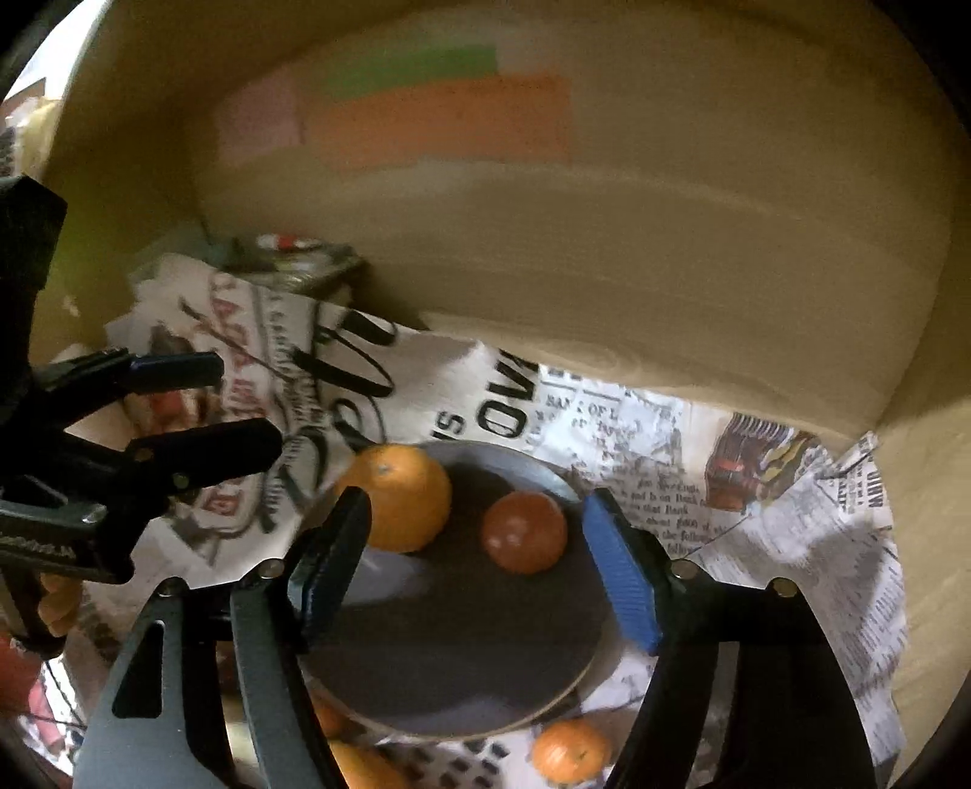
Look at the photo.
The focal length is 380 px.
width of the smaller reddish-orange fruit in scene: 0.048 m
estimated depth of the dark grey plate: 0.167 m
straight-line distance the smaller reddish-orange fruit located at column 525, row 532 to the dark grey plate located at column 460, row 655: 0.077 m
